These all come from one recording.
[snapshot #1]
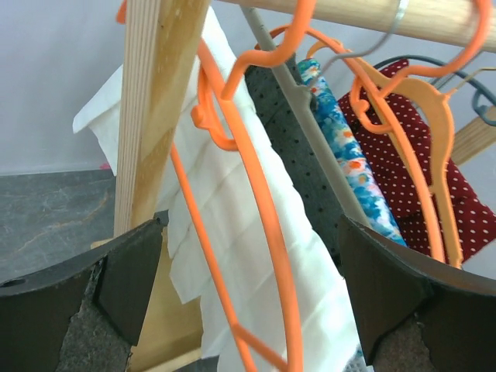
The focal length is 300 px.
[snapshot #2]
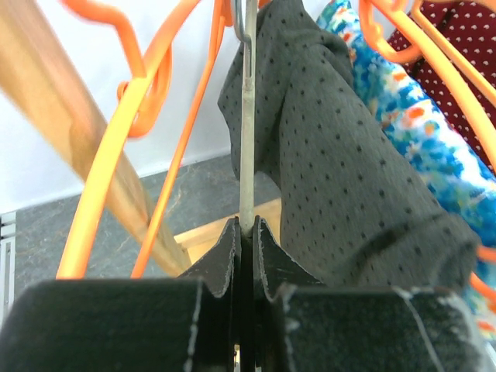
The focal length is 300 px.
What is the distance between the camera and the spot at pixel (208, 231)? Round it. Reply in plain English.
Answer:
Roughly 0.58 m from the viewpoint.
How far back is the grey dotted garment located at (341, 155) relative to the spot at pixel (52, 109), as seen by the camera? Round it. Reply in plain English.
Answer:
Approximately 0.14 m.
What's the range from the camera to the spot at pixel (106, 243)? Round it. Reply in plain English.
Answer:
Roughly 0.61 m.
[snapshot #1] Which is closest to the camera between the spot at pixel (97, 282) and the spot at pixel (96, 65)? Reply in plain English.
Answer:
The closer one is the spot at pixel (97, 282).
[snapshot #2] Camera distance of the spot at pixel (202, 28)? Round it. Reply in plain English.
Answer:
It's 0.47 m away.
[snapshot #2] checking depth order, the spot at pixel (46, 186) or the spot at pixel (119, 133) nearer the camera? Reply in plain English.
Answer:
It looks like the spot at pixel (119, 133) is nearer.
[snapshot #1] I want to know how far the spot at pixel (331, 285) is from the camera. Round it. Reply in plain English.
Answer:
I'd estimate 0.21 m.
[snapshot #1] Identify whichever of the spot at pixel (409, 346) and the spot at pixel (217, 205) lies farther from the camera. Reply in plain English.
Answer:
The farther one is the spot at pixel (217, 205).
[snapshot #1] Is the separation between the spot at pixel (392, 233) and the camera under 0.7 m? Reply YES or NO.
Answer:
YES
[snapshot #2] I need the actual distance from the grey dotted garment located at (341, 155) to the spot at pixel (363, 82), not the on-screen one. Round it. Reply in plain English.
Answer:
Around 0.14 m.
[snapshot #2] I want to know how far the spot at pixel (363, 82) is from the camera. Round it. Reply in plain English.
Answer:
Somewhere near 0.35 m.
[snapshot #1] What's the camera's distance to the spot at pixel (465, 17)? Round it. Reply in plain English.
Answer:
The camera is 0.18 m from the spot at pixel (465, 17).
